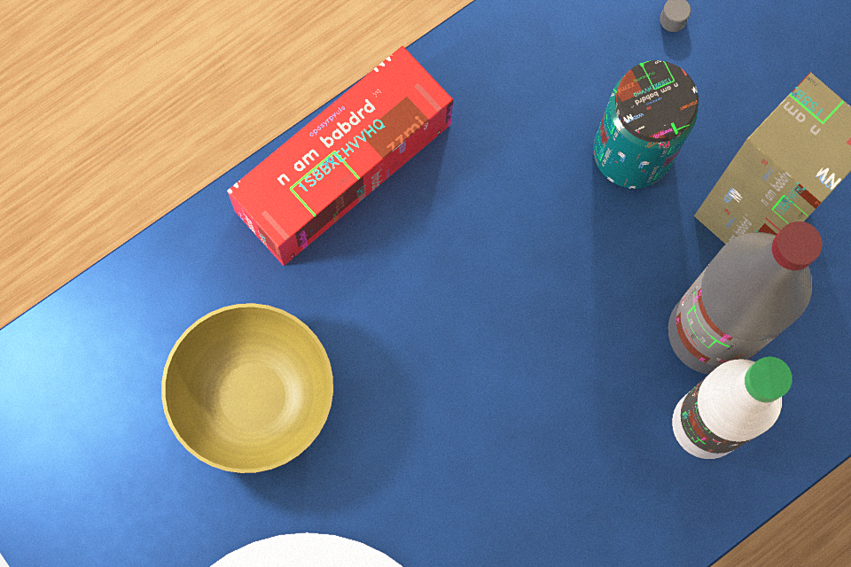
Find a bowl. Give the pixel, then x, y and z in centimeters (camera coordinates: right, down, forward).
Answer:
(247, 388), at (-14.9, 8.8, 133.3)

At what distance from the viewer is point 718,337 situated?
1221 mm

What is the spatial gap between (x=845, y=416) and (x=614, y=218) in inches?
10.13

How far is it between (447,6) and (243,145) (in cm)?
32.7

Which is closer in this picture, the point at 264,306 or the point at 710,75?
the point at 264,306

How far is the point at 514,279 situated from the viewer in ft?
4.471

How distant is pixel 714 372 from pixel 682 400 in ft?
0.380

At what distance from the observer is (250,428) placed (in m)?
1.326

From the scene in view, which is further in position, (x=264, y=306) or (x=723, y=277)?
(x=264, y=306)

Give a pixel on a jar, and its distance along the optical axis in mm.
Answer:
[645, 124], 1250 mm

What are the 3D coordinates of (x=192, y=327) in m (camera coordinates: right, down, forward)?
(-0.190, 0.036, 1.297)

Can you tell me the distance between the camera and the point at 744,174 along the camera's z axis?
122.4 centimetres

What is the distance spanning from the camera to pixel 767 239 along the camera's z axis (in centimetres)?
114.7

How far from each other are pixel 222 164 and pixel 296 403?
0.767m

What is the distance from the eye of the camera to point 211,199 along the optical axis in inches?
54.09

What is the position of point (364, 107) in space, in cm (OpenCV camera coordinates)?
(-5.1, -14.7, 132.5)

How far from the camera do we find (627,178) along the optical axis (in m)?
1.353

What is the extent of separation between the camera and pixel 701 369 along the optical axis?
1.337 m
